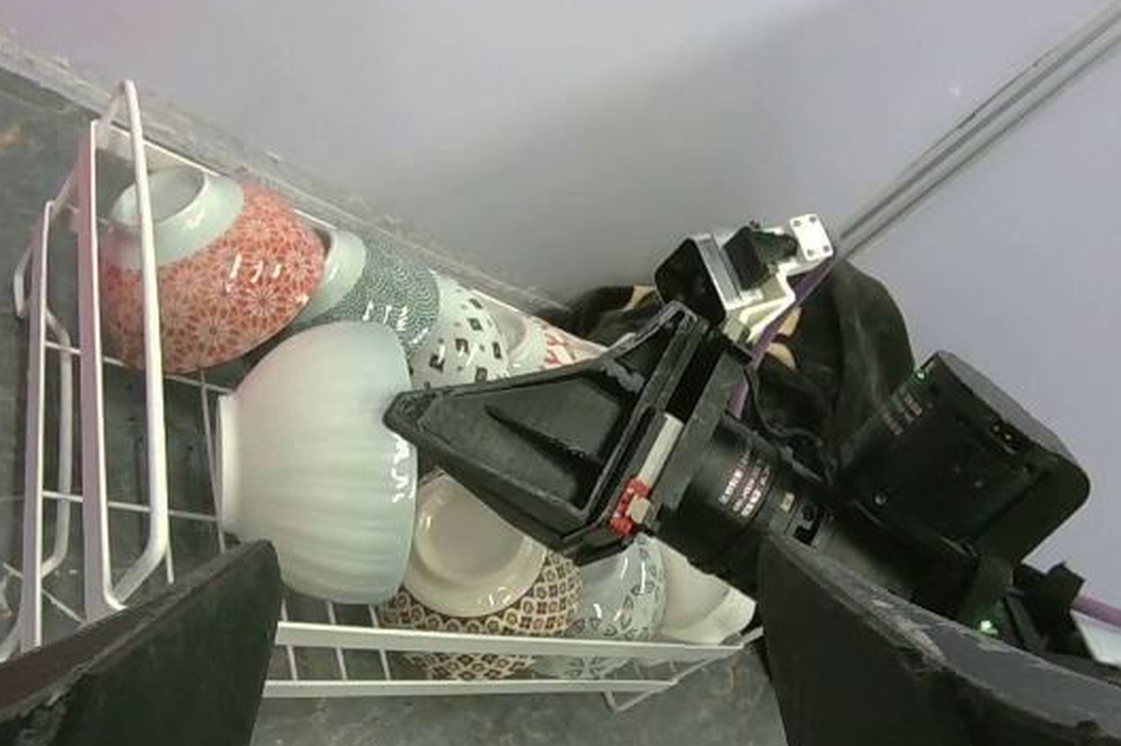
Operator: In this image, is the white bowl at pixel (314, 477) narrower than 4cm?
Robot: nope
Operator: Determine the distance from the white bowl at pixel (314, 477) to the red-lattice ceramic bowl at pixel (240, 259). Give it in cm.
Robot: roughly 13.5cm
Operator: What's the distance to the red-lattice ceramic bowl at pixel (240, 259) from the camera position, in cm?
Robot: roughly 37.2cm
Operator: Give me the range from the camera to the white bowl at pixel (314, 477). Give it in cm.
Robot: roughly 29.5cm
